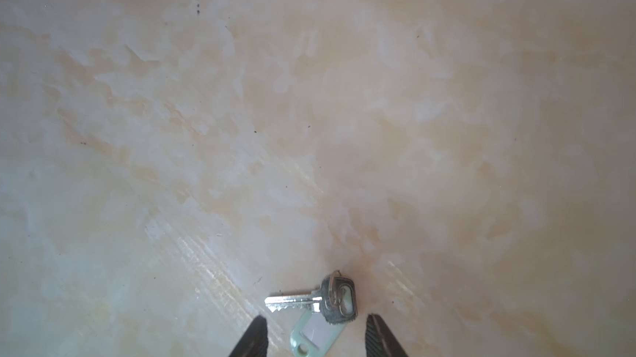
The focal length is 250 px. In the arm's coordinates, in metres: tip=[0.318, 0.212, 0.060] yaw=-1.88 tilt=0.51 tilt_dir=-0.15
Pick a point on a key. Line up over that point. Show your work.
Key: at (295, 301)
Going straight down, the gripper lands at: (320, 288)
Error right in the image ≈ -0.015 m
Error up in the image ≈ -0.010 m
Image right, in the arm's axes = (cos(yaw), sin(yaw)) = (cos(-1.88), sin(-1.88)) = (-0.304, -0.953)
Image up, in the arm's axes = (-sin(yaw), cos(yaw)) = (0.953, -0.304)
Move = error right * image right + error up * image up = -0.015 * (-0.304, -0.953) + (-0.010) * (0.953, -0.304) = (-0.005, 0.017) m
Goal = tip + move = (0.318, 0.212) + (-0.005, 0.017) = (0.313, 0.229) m
Distance to move = sqrt((-0.005)^2 + 0.017^2) = 0.018 m
Lined up already (within 0.02 m)? 0.018 < 0.02, so yes
